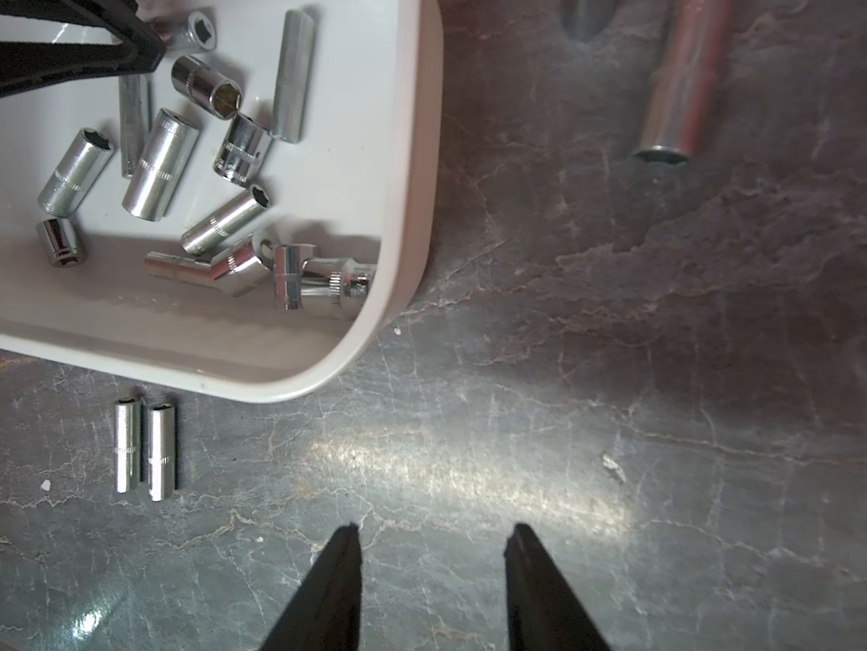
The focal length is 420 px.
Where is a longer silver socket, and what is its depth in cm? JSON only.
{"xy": [86, 156], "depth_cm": 21.6}
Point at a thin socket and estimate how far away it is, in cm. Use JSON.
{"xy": [300, 25], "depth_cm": 17.7}
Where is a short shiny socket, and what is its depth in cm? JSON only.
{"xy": [214, 92], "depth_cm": 18.2}
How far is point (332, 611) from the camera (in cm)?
7.1
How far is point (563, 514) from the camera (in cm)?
16.7
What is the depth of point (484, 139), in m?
0.164
